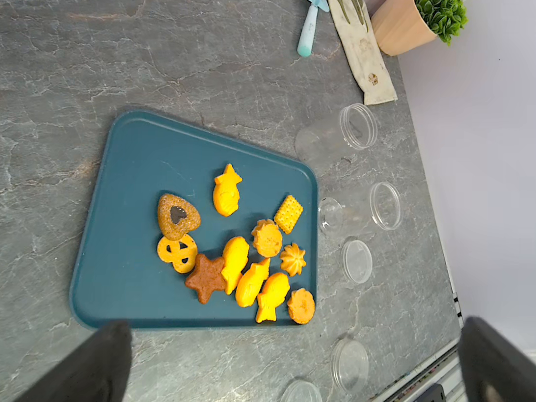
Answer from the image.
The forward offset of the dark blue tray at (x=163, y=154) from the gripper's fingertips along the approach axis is 0.290 meters.
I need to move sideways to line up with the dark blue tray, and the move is 0.147 meters to the left.
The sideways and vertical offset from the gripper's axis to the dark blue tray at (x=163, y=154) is 0.147 meters to the left and 0.093 meters down.
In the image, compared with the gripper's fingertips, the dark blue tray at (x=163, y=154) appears higher.
